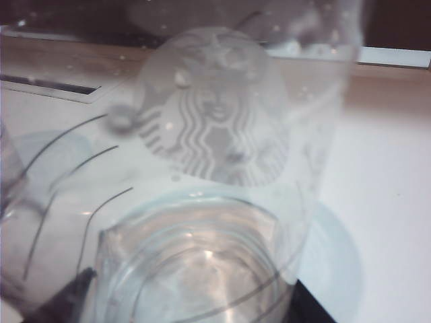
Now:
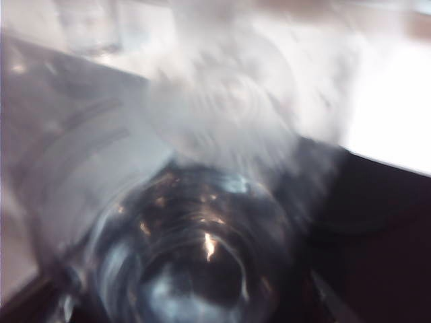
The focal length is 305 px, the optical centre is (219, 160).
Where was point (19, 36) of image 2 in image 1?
out of view
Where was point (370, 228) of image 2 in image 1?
out of view
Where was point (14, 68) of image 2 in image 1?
out of view
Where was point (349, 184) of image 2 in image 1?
out of view
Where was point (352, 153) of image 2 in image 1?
out of view
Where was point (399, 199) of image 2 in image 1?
out of view
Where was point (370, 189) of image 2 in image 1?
out of view
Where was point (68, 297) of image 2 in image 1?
on the gripper
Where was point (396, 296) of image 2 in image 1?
out of view
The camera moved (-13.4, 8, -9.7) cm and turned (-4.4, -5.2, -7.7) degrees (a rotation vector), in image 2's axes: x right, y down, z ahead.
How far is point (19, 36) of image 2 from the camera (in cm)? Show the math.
Same point in image 1: out of view, so can't triangulate
Estimated depth ~ 41.3 cm
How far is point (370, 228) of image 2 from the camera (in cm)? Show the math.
Same point in image 1: out of view, so can't triangulate
Estimated depth ~ 15.8 cm
